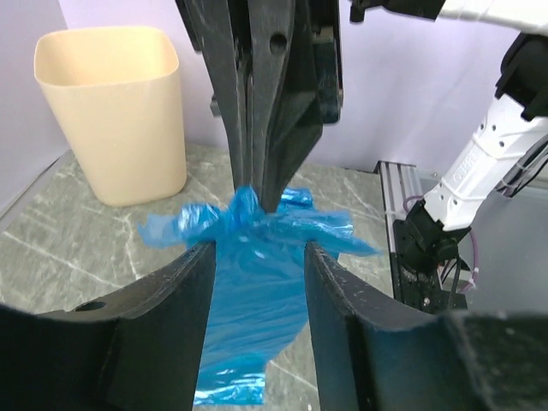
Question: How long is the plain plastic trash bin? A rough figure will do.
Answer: around 0.32 m

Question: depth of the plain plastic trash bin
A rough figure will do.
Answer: around 0.50 m

